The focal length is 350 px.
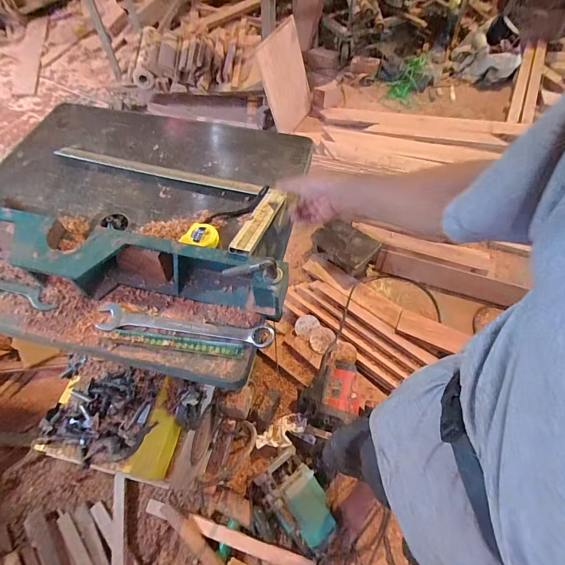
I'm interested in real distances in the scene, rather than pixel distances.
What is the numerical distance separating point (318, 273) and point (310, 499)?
851mm

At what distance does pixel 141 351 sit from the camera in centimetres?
52.1

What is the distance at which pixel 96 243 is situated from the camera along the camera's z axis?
1.763 ft

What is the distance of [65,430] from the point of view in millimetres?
706

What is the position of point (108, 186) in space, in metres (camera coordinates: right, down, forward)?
(-0.349, -0.192, 0.694)

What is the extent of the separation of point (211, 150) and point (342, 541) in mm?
1174

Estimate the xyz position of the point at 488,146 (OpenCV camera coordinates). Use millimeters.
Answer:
(1217, -803, 2041)

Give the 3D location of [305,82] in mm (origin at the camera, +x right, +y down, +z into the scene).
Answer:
(134, -1171, 2029)

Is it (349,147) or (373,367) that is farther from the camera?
(349,147)

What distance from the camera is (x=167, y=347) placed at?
523mm

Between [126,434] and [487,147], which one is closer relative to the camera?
[126,434]

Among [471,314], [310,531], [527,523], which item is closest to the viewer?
[527,523]

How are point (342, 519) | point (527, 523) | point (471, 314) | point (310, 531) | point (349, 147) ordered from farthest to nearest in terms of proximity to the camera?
point (349, 147) > point (471, 314) > point (342, 519) > point (310, 531) > point (527, 523)

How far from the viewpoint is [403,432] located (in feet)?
1.344

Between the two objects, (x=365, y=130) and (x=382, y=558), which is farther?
(x=365, y=130)

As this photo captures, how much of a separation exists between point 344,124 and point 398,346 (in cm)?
145.2

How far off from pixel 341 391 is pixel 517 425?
0.941 m

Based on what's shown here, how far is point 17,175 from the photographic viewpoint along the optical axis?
2.319 feet

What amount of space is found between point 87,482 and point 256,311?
102.6cm

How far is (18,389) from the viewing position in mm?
1280

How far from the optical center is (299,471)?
1.094 metres

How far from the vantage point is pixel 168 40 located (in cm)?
188.9

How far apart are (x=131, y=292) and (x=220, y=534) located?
856 mm
